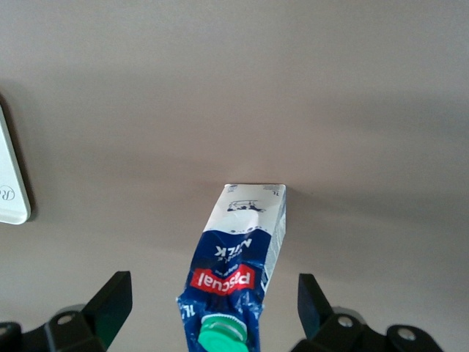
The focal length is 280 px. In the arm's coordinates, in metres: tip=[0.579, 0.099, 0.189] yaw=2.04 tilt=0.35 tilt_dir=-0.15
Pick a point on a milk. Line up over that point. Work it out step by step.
Milk: pixel (238, 257)
Going straight down, the gripper lands at: (258, 165)
Gap right in the image ≈ 0.003 m
Gap up in the image ≈ -0.021 m
Image right, in the arm's axes = (cos(yaw), sin(yaw)) = (cos(2.04), sin(2.04)) = (-0.452, 0.892)
Image up, in the arm's axes = (-sin(yaw), cos(yaw)) = (-0.892, -0.452)
Move = gap right * image right + gap up * image up = 0.003 * (-0.452, 0.892) + (-0.021) * (-0.892, -0.452) = (0.017, 0.012) m
Target = tip + move = (0.579, 0.099) + (0.017, 0.012) = (0.596, 0.111) m
Distance to move = sqrt(0.017^2 + 0.012^2) = 0.021 m
Already lined up (within 0.02 m)? 0.021 >= 0.02, so no
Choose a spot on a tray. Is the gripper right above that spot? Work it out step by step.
Tray: pixel (10, 183)
Going straight down, the gripper lands at: (258, 165)
Gap right in the image ≈ -0.385 m
Gap up in the image ≈ -0.057 m
Image right, in the arm's axes = (cos(yaw), sin(yaw)) = (cos(2.04), sin(2.04)) = (-0.452, 0.892)
Image up, in the arm's axes = (-sin(yaw), cos(yaw)) = (-0.892, -0.452)
Move = gap right * image right + gap up * image up = -0.385 * (-0.452, 0.892) + (-0.057) * (-0.892, -0.452) = (0.225, -0.318) m
Target = tip + move = (0.579, 0.099) + (0.225, -0.318) = (0.804, -0.219) m
Distance to move = sqrt(0.225^2 + (-0.318)^2) = 0.390 m
Lined up (within 0.02 m)? 0.390 >= 0.02, so no
